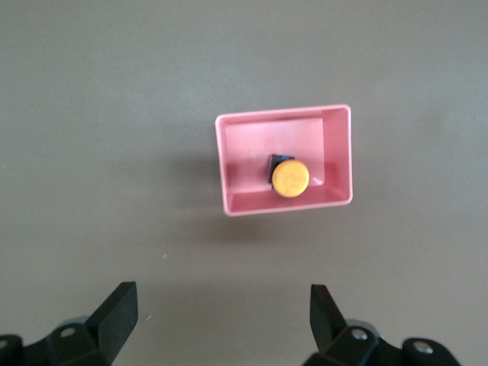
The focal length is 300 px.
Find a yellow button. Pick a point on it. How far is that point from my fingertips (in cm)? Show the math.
Where the fingertips would meet: pixel (226, 291), depth ≈ 16.4 cm
Yellow button: pixel (290, 177), depth ≈ 31.0 cm
Ahead = object depth - fingertip depth = 31.0 - 16.4 = 14.6 cm
Right of the fingertips ≈ 5.8 cm
Down from the fingertips ≈ -6.7 cm
Distance = √(ahead² + right² + down²) = √(14.6² + 5.8² + (-6.7)²) = 17.1 cm
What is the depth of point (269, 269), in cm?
41.5
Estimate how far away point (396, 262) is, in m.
0.426
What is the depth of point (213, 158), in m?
0.382
